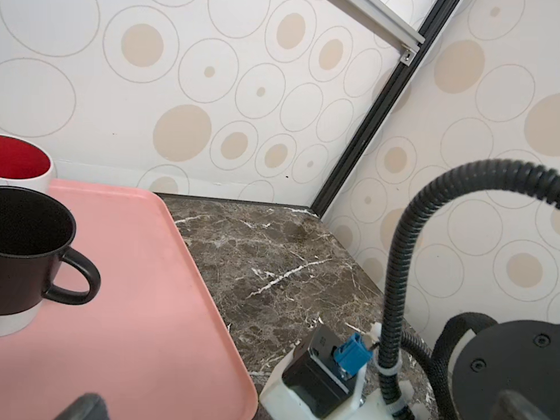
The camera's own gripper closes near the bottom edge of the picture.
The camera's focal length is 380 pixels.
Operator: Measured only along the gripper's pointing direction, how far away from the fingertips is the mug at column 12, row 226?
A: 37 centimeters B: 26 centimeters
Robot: B
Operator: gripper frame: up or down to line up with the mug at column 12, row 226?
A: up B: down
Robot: B
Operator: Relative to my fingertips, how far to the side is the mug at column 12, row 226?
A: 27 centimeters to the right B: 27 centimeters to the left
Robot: B
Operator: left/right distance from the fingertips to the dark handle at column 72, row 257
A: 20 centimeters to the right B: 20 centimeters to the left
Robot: B
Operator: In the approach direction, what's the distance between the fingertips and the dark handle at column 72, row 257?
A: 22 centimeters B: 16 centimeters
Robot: A
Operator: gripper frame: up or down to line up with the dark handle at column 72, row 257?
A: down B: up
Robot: A
